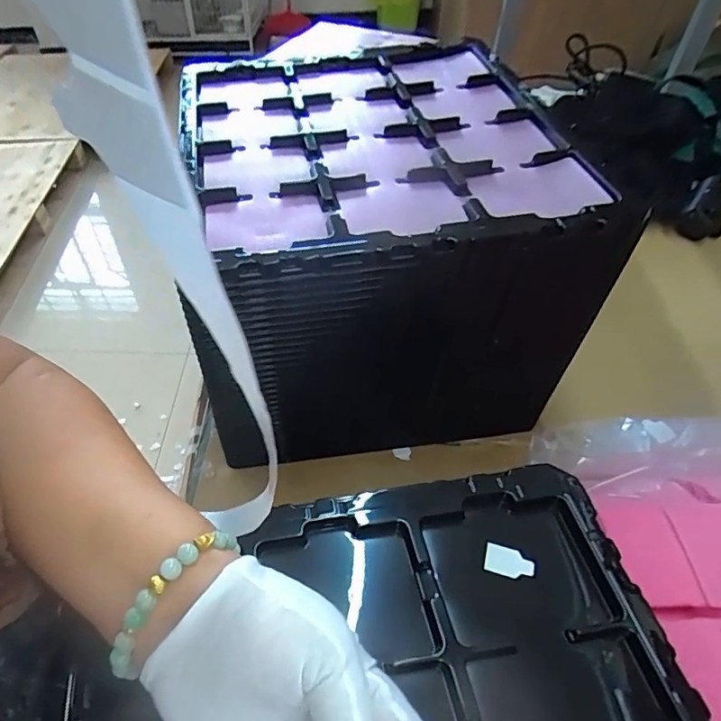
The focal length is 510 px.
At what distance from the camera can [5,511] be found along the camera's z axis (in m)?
0.23

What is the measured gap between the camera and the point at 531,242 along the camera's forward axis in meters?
0.37

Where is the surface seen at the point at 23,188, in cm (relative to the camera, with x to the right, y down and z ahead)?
(-137.7, -69.8, 197.3)

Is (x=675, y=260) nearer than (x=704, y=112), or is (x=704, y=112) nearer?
(x=675, y=260)

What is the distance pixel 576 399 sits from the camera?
67.6 cm

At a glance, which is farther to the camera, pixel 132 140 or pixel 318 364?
pixel 318 364

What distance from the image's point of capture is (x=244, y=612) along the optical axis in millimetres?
186

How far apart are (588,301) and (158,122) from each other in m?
0.41

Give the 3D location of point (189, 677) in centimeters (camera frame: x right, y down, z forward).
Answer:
(-6.6, 12.2, 18.2)

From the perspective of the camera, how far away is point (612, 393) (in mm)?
656

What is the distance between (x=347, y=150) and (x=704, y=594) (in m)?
0.42

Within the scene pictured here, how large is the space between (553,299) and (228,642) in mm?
342

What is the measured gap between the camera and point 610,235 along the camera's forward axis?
38.1 cm

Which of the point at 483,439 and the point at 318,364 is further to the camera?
the point at 483,439

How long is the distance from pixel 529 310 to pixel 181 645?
0.34 meters

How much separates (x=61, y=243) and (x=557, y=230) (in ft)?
7.53

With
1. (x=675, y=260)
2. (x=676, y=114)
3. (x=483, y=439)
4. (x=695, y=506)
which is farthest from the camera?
(x=676, y=114)

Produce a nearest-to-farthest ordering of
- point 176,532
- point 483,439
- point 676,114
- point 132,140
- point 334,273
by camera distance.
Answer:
point 132,140 → point 176,532 → point 334,273 → point 483,439 → point 676,114

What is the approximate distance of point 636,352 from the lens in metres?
0.63

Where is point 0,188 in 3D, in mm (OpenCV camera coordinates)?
(-1462, -695, 1948)

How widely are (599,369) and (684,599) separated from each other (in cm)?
34.0

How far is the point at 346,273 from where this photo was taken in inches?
14.05

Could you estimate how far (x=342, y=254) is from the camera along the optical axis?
351 mm
